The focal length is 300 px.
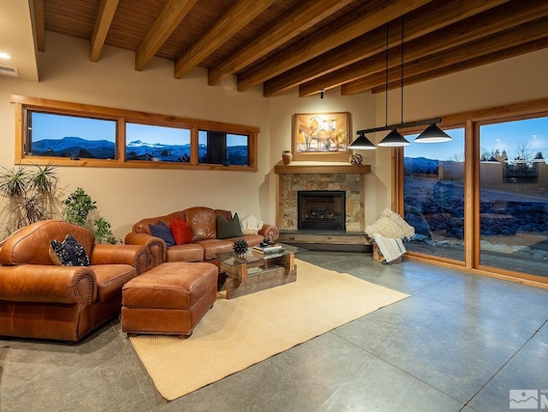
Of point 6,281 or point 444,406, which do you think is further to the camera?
point 6,281

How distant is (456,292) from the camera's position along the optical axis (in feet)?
12.0

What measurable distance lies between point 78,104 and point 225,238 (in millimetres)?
2867

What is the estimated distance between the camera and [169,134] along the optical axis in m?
5.16

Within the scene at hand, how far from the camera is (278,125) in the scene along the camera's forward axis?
20.3ft

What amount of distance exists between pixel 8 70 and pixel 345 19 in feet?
13.5

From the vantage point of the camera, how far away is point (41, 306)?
2.48 meters

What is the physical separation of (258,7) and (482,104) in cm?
360

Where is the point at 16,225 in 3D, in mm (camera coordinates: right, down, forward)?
(-3382, 252, 4016)

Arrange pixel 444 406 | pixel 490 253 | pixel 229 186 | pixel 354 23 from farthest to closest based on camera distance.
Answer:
pixel 229 186 > pixel 490 253 > pixel 354 23 > pixel 444 406

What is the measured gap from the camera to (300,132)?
20.0 feet

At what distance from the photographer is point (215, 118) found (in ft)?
18.2

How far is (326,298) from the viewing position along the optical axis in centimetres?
347

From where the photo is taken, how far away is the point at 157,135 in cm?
506

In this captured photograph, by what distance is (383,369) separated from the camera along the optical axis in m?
2.13

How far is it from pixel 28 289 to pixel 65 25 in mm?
3530

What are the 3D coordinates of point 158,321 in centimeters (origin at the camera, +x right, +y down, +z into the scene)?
(-98, 98, 256)

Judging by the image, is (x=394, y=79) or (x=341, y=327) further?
(x=394, y=79)

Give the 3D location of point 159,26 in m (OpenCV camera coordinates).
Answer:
(-1.40, -2.20, 3.70)

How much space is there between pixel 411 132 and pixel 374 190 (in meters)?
1.27

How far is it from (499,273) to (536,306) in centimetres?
117

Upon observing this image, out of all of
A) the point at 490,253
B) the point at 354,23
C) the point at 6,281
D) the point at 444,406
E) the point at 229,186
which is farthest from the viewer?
the point at 229,186
